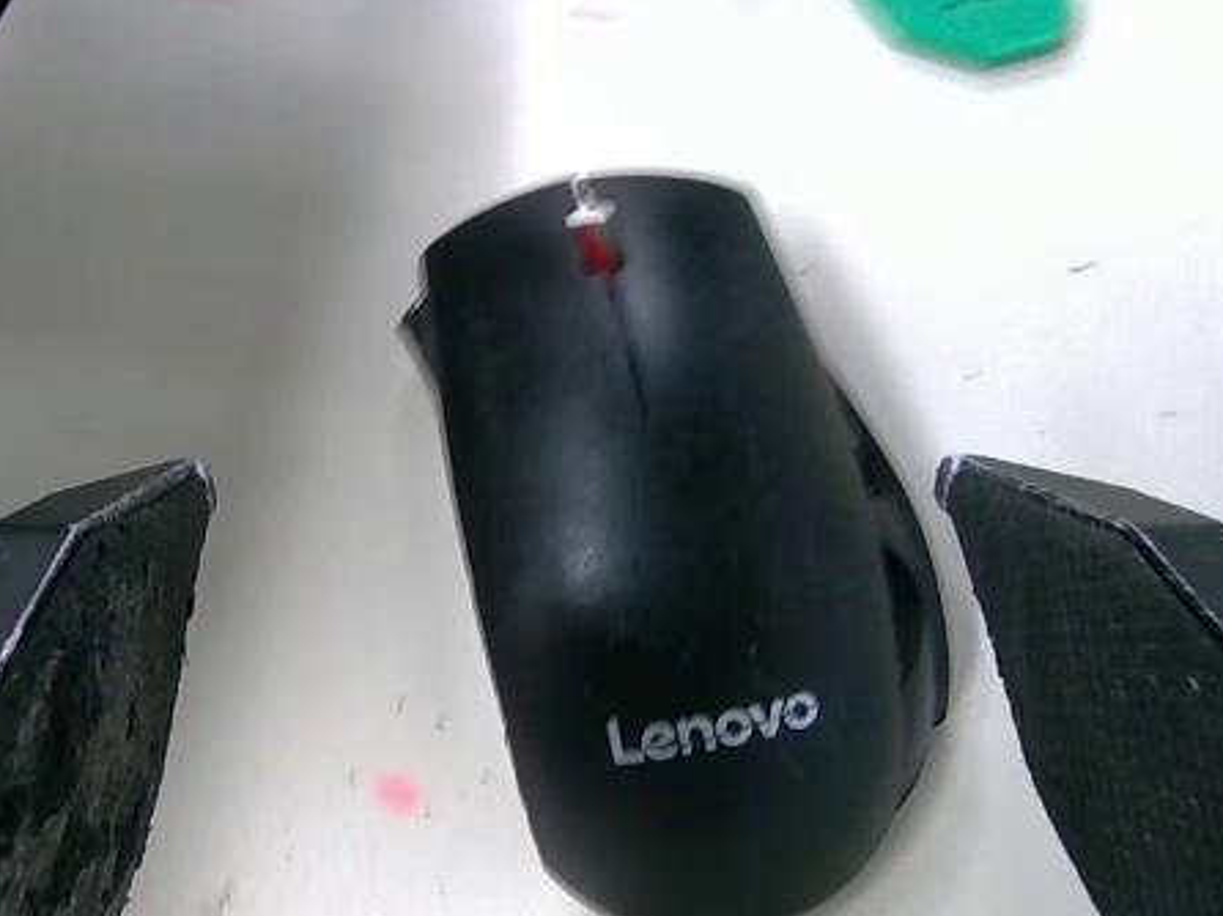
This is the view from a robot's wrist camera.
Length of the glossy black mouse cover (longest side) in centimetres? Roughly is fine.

12 centimeters

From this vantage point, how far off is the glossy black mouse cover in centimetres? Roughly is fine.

14 centimeters

